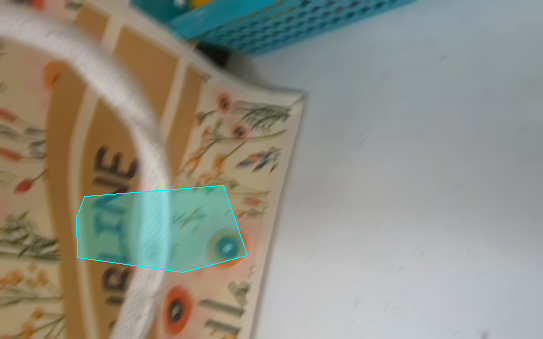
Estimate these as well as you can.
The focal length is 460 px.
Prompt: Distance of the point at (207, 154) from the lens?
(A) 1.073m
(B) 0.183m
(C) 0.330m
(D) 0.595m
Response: (C) 0.330m

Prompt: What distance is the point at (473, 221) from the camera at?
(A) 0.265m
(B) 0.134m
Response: (A) 0.265m

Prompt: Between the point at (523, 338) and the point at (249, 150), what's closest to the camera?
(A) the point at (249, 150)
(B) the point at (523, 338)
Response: (B) the point at (523, 338)

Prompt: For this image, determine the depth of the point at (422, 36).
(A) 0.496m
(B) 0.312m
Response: (B) 0.312m

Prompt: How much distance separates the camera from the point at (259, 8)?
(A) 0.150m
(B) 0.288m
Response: (B) 0.288m

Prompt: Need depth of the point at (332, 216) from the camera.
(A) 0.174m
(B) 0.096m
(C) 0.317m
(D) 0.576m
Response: (C) 0.317m

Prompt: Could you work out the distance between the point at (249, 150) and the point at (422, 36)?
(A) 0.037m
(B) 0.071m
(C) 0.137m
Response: (C) 0.137m

